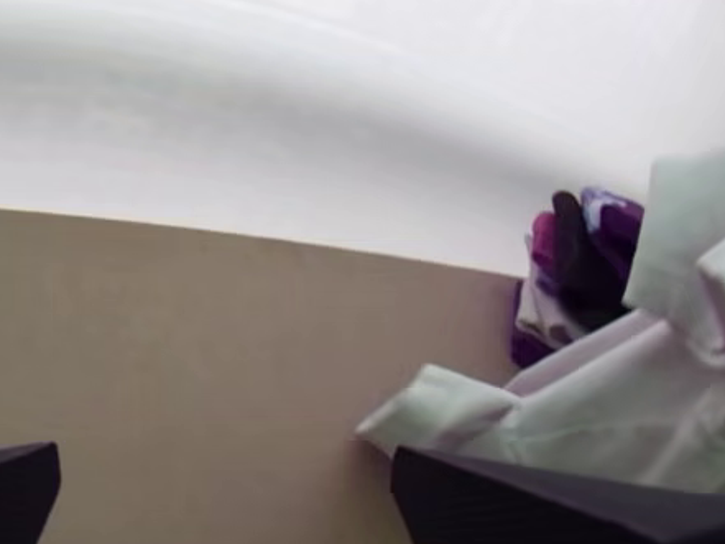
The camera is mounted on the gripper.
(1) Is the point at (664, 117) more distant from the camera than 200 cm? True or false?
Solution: false
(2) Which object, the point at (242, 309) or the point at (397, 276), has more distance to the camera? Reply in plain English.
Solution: The point at (397, 276) is the more distant one.
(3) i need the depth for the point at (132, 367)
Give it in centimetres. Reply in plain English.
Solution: Its depth is about 38.7 cm.
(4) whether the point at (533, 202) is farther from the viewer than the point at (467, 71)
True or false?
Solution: true
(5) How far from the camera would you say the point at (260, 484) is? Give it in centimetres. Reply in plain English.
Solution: Depth: 37.2 cm.
